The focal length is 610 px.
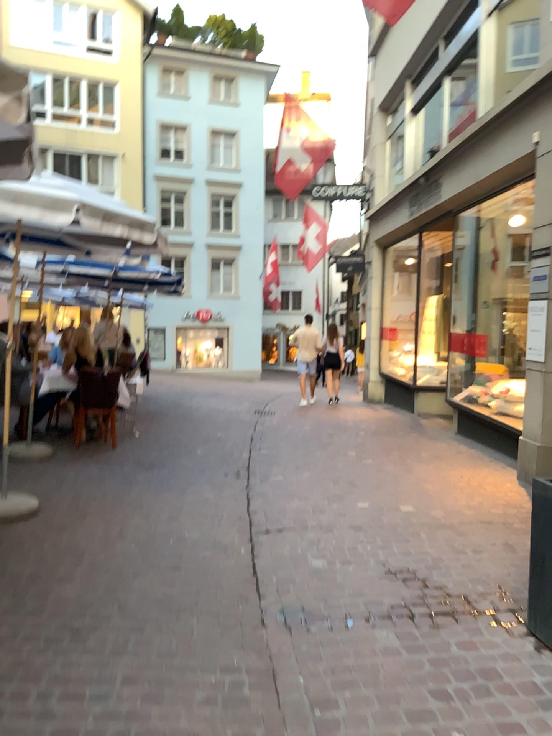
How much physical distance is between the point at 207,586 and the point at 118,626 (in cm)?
60

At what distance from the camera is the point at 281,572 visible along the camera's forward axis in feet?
11.4

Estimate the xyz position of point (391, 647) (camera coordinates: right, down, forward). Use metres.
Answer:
(0.50, 1.24, 2.66)

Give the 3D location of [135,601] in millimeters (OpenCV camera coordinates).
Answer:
(-687, 1184, 3021)

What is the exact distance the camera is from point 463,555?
3678 millimetres

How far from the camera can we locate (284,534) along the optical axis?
408 cm

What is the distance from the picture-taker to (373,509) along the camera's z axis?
4613 millimetres

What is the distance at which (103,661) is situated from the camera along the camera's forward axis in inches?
97.4

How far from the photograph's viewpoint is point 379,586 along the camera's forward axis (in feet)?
10.7

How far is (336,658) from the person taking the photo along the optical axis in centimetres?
257

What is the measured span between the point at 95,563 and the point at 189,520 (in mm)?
958

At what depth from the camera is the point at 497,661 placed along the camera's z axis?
2.55m

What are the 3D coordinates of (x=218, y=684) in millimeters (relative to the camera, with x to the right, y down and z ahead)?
(-216, 1243, 2355)

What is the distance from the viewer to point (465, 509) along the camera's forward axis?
15.0 ft
